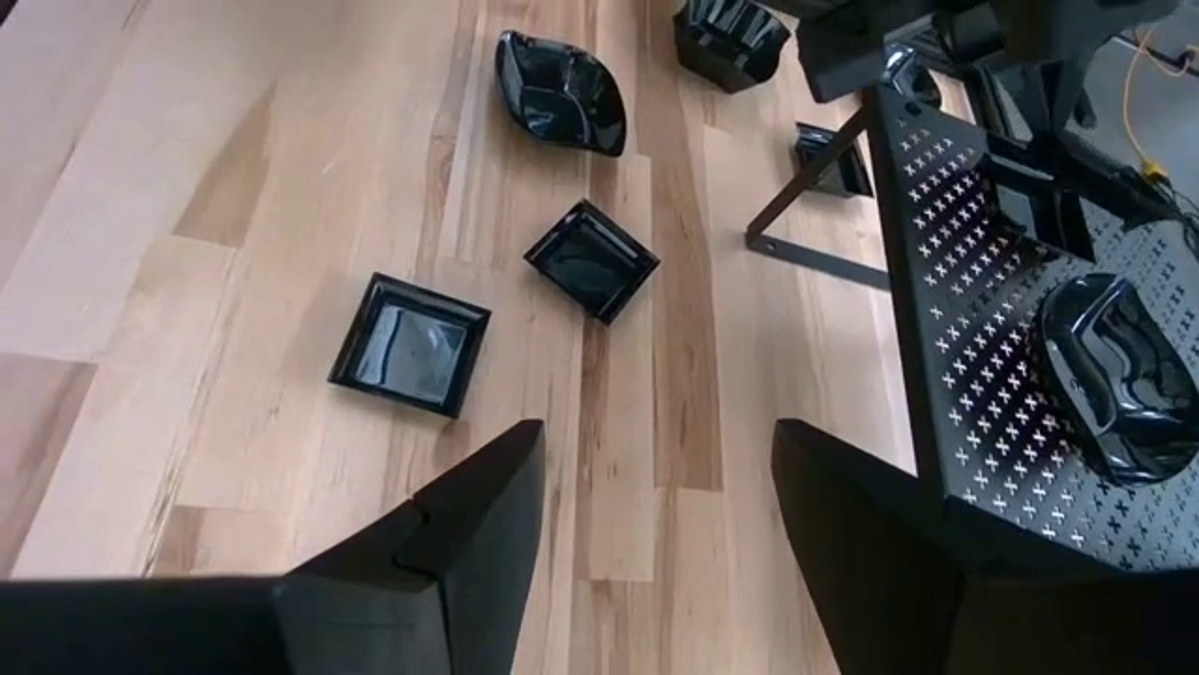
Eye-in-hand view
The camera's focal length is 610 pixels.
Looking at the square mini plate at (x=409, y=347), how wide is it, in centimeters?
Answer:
6.1 cm
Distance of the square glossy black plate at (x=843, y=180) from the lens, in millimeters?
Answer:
478 mm
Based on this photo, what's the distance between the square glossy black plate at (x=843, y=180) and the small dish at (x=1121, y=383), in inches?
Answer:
10.8 in
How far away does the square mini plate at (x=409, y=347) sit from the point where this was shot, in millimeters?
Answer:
302 mm
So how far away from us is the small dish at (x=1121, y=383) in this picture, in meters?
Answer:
0.247 m
